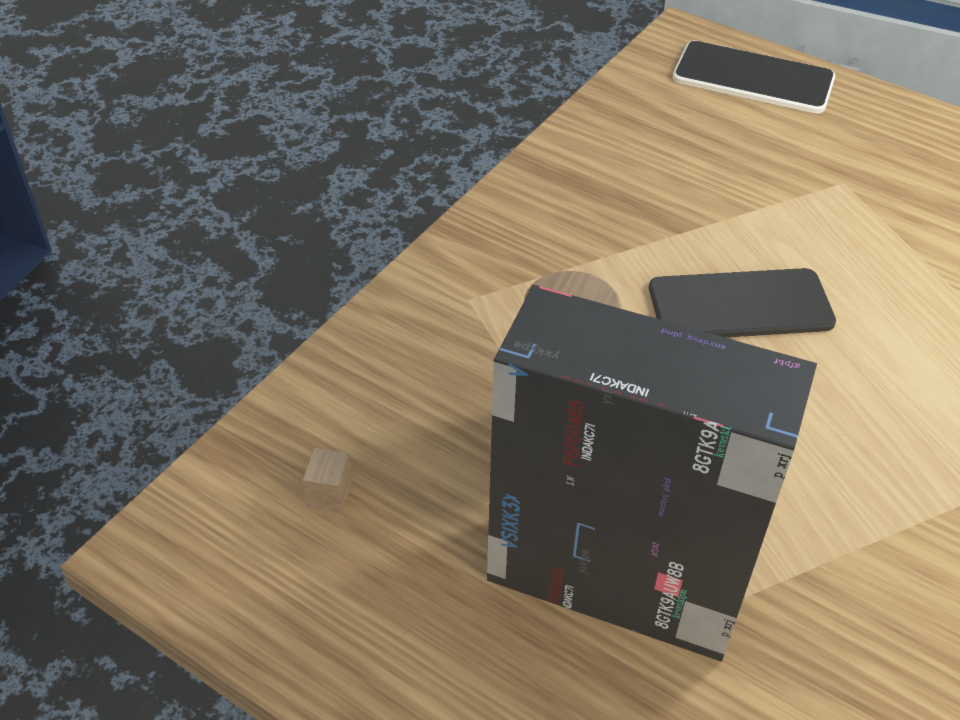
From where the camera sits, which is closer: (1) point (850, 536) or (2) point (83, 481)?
(1) point (850, 536)

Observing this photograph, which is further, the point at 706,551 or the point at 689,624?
the point at 689,624

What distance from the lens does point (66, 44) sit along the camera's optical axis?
7.642 feet

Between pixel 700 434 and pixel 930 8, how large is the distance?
1.634 meters

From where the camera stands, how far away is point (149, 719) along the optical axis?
1.368 m

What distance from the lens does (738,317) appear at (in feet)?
3.020

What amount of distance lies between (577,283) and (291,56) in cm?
170.7

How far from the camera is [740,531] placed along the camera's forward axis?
24.73 inches

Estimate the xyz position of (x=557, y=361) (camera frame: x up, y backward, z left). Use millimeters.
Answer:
(-1, -603, -40)

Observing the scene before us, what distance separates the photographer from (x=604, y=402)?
59.6 cm

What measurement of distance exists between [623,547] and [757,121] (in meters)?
0.578

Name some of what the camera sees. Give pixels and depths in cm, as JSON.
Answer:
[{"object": "box", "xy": [636, 465], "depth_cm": 62.2}]

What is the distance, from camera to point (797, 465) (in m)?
0.832

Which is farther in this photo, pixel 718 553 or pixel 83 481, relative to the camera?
pixel 83 481

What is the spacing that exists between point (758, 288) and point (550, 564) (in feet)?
1.121

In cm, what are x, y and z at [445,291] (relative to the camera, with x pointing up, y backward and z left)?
(5.6, -94.9, 2.8)

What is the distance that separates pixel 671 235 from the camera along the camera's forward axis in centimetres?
99.9

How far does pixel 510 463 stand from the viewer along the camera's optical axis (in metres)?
0.663
